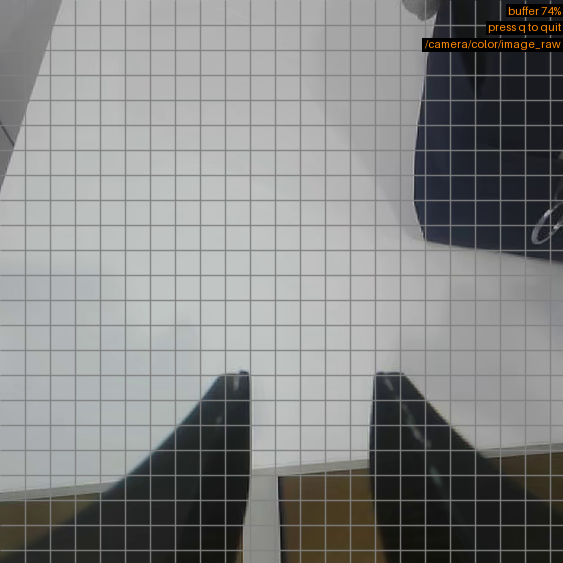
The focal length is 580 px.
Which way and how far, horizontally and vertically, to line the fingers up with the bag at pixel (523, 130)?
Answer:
4.7 inches to the right, 1.0 inches up
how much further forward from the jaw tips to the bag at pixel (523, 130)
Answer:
8.9 inches
